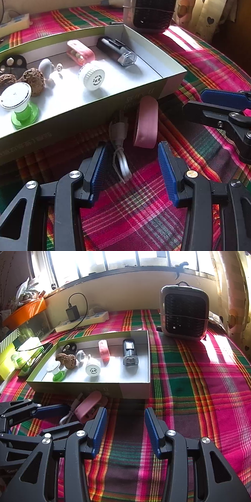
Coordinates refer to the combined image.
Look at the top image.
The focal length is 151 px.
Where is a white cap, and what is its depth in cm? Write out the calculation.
Location: (92, 76)
Edges: (82, 84), (100, 67)
Size in pixels = sqrt((100 - 82)^2 + (84 - 67)^2) = 25 px
Real size: about 2.6 cm
Distance from the camera = focal length * real size / size in pixels = 151 * 2.6 / 25 = 15.7 cm
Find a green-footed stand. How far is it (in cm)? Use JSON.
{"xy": [20, 107], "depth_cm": 10.3}
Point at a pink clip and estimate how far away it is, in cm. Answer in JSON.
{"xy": [80, 53], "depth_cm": 17.8}
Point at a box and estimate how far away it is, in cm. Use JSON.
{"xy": [74, 117], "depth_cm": 10.9}
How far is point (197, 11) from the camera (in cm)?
68.1
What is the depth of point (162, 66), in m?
0.202
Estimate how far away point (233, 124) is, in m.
0.088
